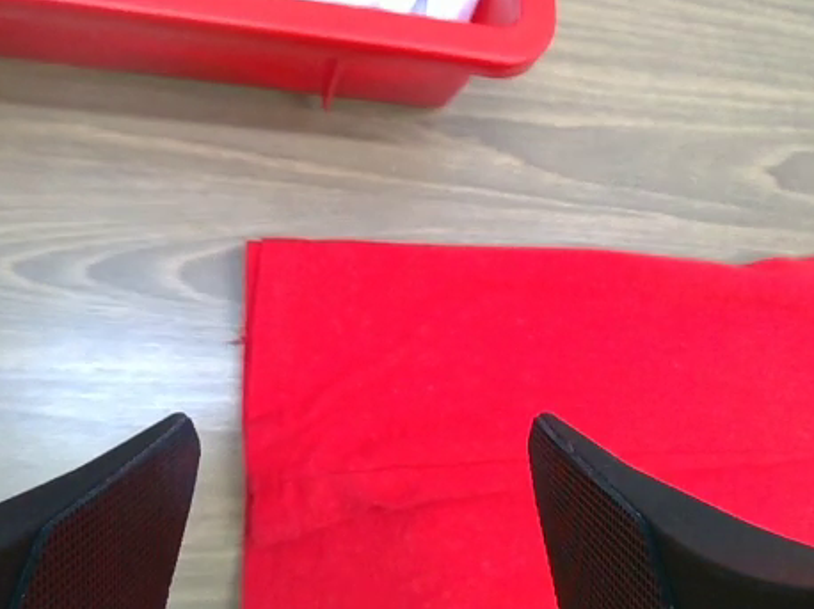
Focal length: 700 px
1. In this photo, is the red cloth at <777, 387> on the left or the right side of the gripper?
right
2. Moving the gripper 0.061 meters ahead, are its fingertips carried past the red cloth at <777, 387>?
no
